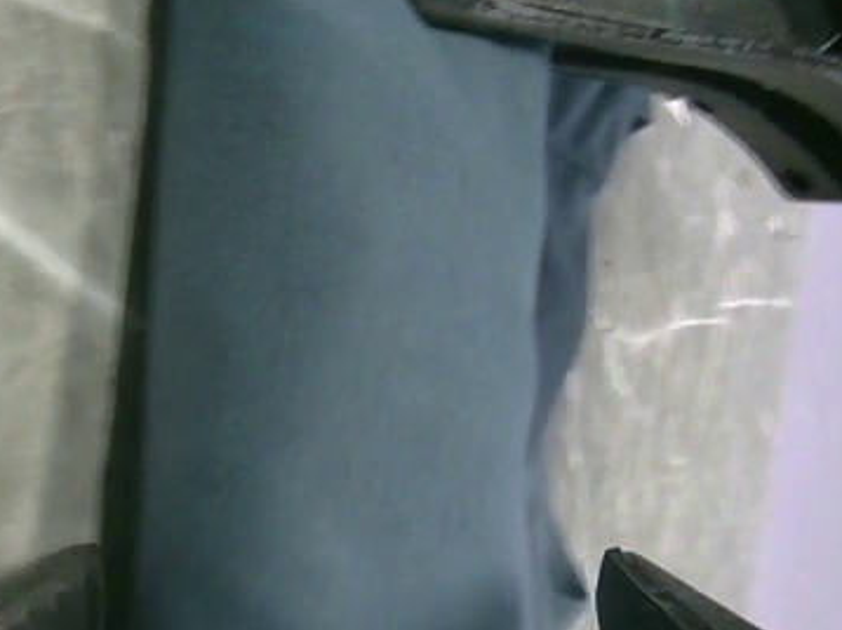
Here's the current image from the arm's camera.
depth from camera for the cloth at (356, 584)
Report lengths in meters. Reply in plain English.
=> Maybe 0.148 m.
